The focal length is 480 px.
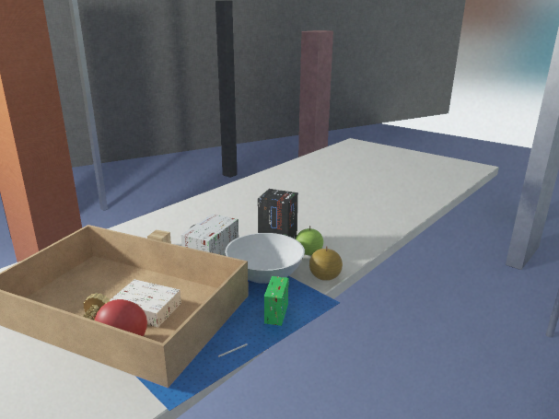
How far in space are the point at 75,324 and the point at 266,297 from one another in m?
0.302

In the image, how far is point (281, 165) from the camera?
5.354ft

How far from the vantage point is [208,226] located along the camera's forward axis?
3.386 feet

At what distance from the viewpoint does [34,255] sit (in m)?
0.886

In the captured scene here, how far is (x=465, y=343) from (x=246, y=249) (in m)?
1.404

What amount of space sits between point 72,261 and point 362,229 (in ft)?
2.171

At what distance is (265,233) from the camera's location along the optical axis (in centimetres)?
102.7

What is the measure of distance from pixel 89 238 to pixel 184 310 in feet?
1.018

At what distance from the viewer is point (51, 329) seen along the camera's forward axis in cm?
75.1

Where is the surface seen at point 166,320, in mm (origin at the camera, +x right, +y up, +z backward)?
(-197, -192, -828)

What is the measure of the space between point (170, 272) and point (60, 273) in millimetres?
225

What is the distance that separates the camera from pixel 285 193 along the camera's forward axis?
1.056 meters

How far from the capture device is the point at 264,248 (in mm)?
1027

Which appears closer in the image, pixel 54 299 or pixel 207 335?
pixel 207 335

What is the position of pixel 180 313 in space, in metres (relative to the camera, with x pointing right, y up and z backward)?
(-0.176, -0.184, -0.846)

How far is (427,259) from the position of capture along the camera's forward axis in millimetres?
2688

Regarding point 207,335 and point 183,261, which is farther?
point 183,261

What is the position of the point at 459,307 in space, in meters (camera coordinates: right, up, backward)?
(0.830, -0.452, -2.274)

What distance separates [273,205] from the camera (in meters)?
1.026

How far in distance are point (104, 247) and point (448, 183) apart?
1.009m
